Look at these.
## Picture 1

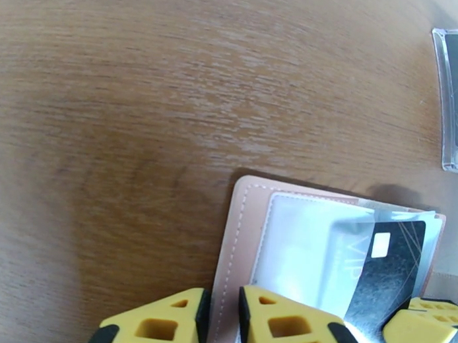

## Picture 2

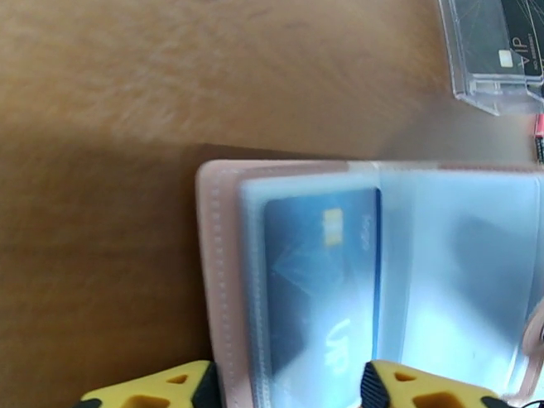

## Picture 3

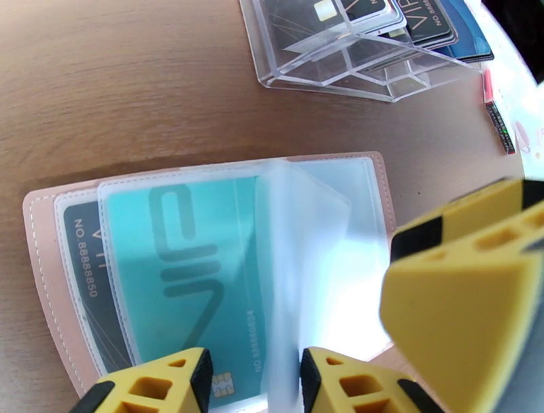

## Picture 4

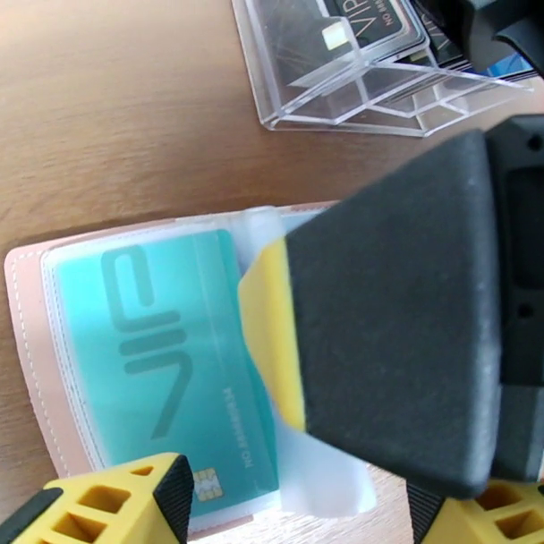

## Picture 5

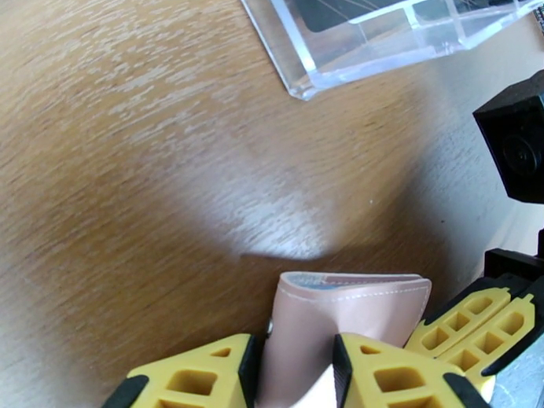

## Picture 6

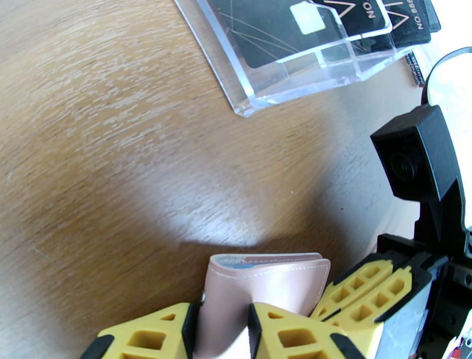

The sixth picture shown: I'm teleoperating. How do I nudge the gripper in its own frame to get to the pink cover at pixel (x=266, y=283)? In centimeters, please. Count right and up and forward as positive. (+1.3, +1.0, +0.5)
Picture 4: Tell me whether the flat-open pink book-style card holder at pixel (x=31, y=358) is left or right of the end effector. left
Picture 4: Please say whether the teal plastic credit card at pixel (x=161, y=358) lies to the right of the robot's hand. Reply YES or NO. NO
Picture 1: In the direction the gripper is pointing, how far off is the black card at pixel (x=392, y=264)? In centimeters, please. 0.9
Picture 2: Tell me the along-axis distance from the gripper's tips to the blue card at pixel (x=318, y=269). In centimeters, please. 2.3
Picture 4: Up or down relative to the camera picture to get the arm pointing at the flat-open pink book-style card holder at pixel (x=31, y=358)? up
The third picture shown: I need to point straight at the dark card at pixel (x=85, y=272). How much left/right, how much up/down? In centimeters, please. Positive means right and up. (-6.1, +3.0)
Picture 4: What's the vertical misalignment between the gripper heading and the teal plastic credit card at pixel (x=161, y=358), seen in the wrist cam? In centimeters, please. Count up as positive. +2.0
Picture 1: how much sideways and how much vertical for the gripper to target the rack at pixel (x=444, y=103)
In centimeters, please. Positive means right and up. (+14.3, +5.2)
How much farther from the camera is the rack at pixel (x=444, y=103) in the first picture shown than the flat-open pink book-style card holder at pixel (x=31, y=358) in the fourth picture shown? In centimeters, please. 4.7
